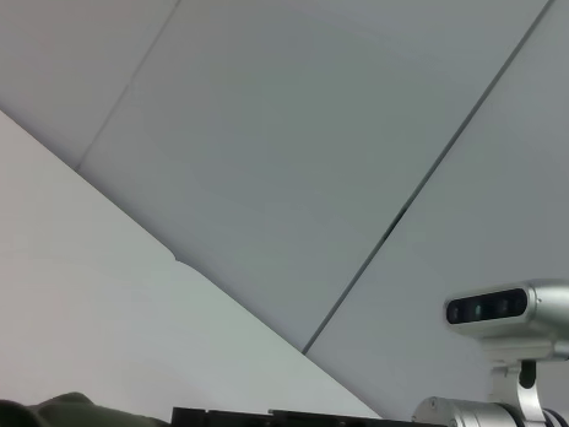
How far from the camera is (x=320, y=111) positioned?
87.1 cm

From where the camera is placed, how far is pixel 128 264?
0.76 m

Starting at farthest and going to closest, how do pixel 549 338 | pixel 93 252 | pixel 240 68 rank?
pixel 240 68 → pixel 93 252 → pixel 549 338

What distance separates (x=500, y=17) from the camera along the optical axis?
80.7 cm

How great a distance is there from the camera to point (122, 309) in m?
0.65

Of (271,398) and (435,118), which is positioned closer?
(271,398)

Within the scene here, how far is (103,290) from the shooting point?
0.66m

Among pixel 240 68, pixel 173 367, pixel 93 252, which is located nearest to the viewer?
pixel 173 367

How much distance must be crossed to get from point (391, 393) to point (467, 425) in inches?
16.99

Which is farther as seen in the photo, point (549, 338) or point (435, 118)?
point (435, 118)

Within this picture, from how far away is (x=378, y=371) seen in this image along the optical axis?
0.84 m

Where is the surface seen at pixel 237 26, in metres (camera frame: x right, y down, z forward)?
(-0.057, -0.226, 0.907)

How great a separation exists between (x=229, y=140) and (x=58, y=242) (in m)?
0.28

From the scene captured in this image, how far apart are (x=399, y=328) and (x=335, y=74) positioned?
299 millimetres

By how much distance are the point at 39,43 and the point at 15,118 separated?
0.10 meters

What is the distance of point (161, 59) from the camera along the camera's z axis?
93.9cm

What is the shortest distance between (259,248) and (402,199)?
18.0cm

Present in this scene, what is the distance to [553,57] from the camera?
78.9 centimetres

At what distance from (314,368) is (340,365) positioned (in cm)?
3.8

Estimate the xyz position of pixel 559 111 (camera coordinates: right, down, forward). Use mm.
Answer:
(286, -106, 787)

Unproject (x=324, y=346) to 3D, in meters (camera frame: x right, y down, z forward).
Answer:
(0.046, 0.154, 0.858)

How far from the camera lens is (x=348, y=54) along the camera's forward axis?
2.825 feet
